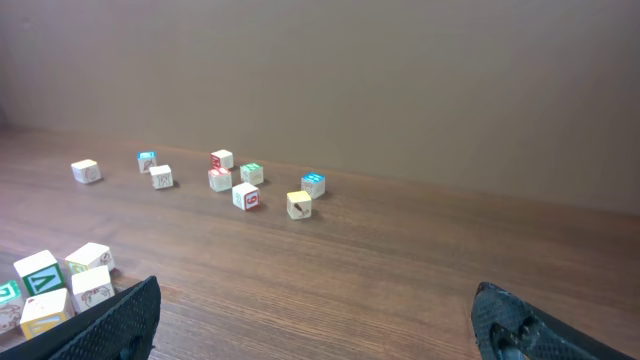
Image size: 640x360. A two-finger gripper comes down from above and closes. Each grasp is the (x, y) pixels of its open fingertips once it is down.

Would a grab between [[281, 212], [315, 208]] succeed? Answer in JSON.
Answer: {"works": true}

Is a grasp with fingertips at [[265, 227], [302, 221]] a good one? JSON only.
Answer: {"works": false, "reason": "misses"}

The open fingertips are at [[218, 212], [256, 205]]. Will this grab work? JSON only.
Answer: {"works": false, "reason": "slips"}

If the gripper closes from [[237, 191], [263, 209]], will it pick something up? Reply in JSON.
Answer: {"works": true}

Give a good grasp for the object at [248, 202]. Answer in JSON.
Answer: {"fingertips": [[228, 204], [264, 198]]}

